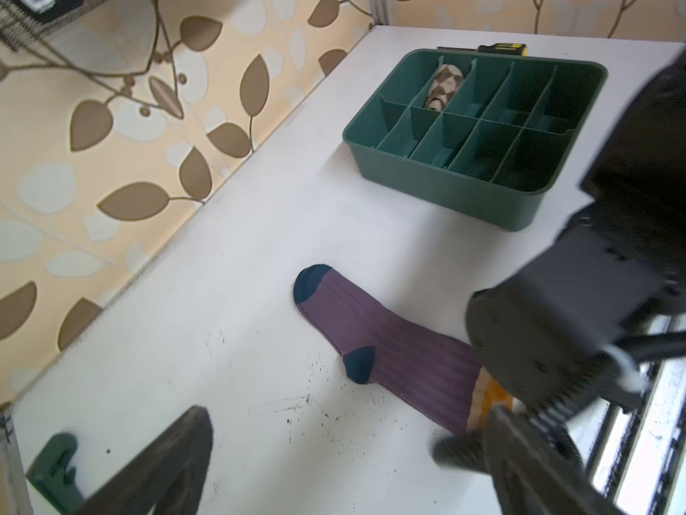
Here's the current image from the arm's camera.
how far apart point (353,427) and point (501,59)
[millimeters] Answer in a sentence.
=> From point (353,427) to point (501,59) it is 539 mm.
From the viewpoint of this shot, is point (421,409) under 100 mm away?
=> no
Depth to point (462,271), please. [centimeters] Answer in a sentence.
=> The depth of point (462,271) is 39.5 cm.
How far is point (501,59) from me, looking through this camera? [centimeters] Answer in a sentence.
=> Seen from the camera, point (501,59) lies at a depth of 45.3 cm.
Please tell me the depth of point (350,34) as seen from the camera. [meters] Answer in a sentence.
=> Point (350,34) sits 0.787 m from the camera.
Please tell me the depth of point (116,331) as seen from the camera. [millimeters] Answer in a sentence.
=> Relative to the camera, point (116,331) sits at a depth of 540 mm.
